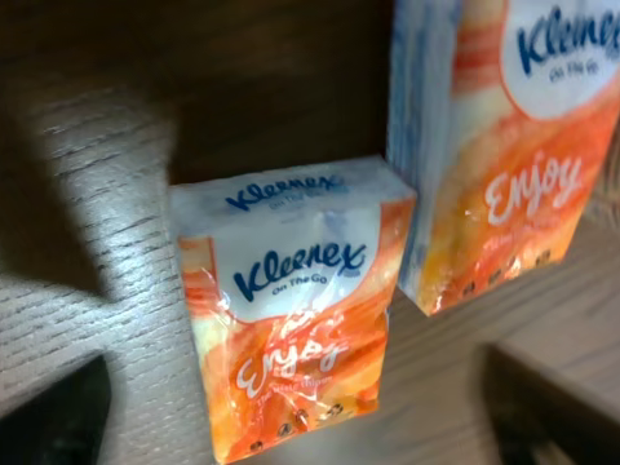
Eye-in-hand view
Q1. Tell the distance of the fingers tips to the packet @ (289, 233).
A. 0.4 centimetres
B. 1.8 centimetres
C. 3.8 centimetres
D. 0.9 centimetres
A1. C.

